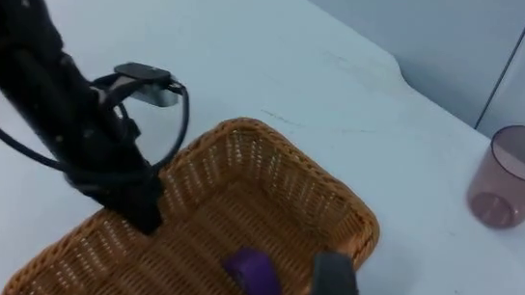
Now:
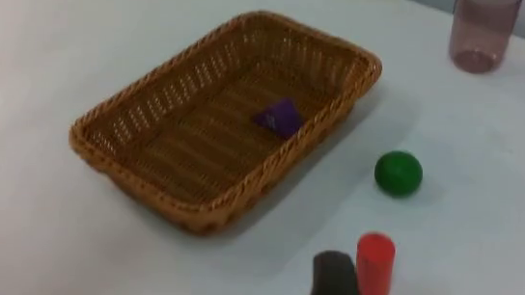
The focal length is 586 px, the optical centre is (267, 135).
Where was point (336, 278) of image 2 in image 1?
on the gripper
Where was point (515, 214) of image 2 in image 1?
out of view
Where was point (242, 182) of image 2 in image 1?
out of view
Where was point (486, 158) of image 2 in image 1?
out of view
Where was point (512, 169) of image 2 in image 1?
out of view
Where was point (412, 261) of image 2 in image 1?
out of view
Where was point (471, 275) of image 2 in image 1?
out of view
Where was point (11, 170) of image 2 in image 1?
out of view
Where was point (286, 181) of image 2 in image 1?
out of view
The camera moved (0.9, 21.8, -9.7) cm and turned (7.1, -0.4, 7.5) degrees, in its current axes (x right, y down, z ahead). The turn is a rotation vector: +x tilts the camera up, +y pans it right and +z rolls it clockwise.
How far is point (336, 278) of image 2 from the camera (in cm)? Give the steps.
Same point in image 1: it moves with the camera, so can't triangulate
Depth ≈ 10.3 cm
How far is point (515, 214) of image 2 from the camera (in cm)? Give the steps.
Same point in image 1: out of view, so can't triangulate
Depth ≈ 54.5 cm
